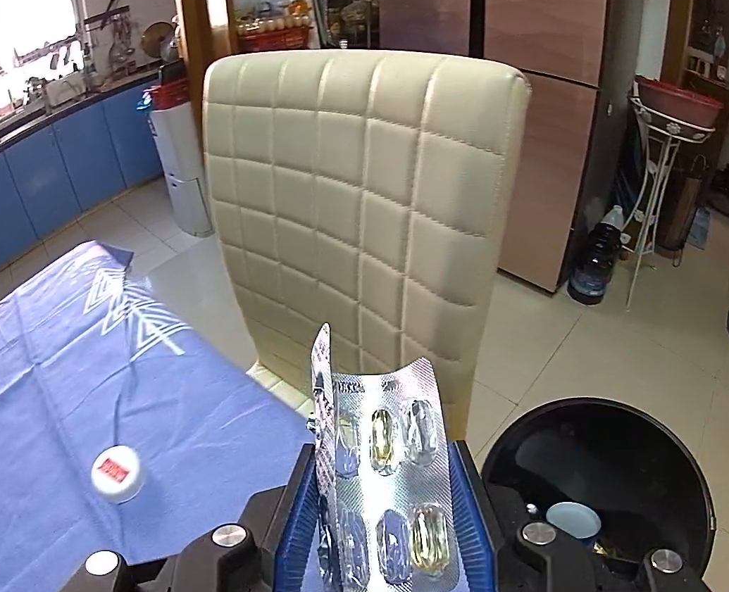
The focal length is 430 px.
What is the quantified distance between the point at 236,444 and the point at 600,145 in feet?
4.735

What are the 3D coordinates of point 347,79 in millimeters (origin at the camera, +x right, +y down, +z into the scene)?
(-17, -195, 355)

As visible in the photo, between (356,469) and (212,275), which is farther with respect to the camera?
(212,275)

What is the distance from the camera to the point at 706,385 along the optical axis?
114.5cm

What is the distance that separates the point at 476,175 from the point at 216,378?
0.246 meters

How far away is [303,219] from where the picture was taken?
1.517 ft

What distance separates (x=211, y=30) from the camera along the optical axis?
148.1 centimetres

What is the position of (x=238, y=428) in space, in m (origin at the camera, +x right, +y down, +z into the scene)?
(-0.088, 0.089, 0.280)

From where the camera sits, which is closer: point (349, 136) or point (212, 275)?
point (349, 136)

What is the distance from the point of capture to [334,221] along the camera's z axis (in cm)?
43.1

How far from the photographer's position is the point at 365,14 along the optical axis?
163.9cm

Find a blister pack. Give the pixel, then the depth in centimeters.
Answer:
(384, 488), 11.5 centimeters

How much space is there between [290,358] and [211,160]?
31.0 cm

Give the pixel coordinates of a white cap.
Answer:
(116,473)

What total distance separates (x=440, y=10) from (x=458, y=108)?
1.268 meters

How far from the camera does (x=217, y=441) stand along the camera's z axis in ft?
0.891

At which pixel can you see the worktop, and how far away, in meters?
(31,429), 0.279 meters

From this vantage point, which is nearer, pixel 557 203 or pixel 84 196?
pixel 557 203

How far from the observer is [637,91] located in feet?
3.827

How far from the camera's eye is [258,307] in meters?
0.608
